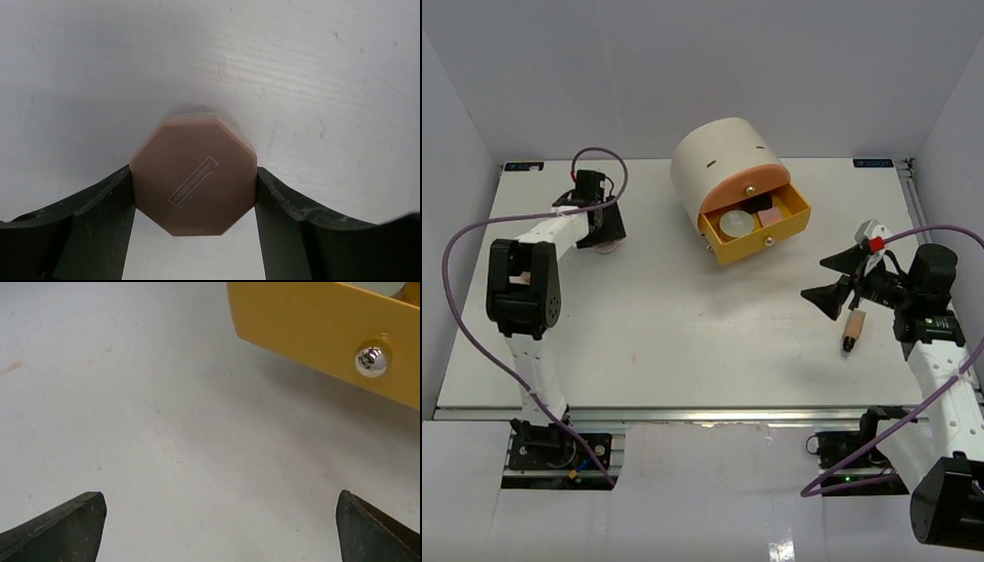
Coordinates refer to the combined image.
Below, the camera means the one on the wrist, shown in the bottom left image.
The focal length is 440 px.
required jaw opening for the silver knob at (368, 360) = 20 mm.
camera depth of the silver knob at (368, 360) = 265 mm.
